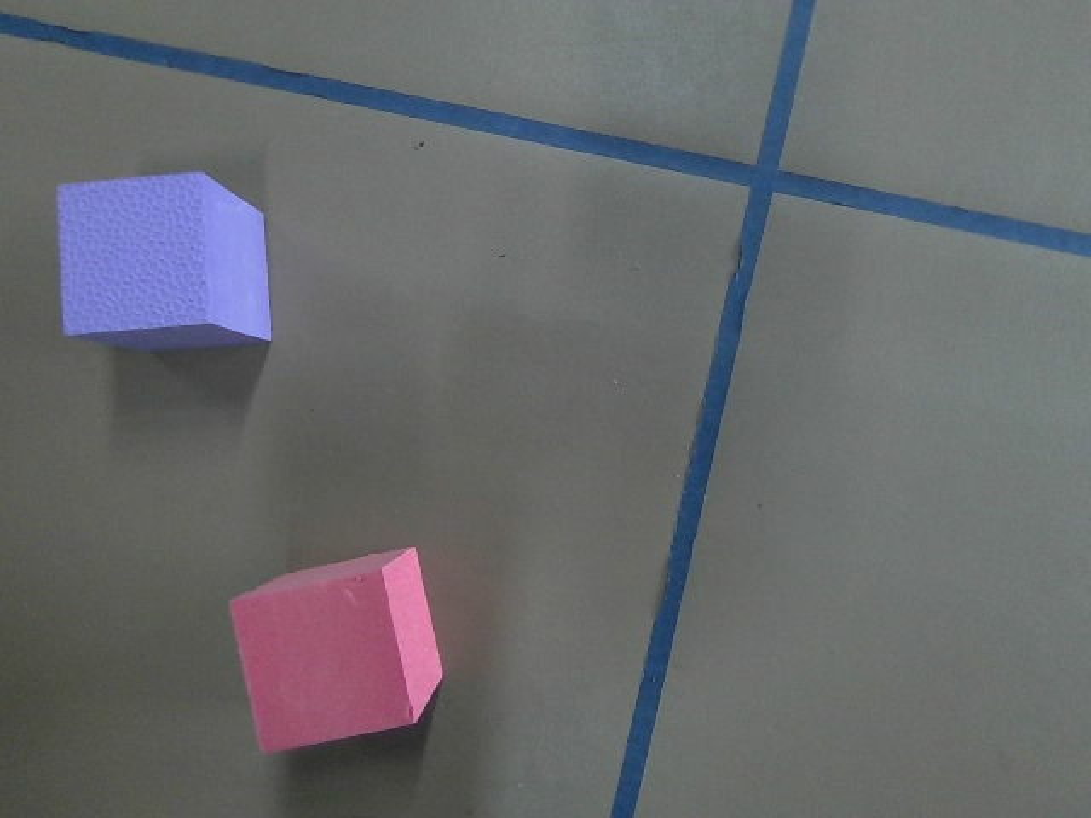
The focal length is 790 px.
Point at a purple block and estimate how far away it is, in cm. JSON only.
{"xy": [161, 251], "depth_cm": 31.1}
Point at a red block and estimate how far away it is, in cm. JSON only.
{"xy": [338, 655], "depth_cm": 29.8}
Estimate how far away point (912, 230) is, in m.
0.357
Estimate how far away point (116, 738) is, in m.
0.364
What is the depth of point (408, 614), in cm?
32.0
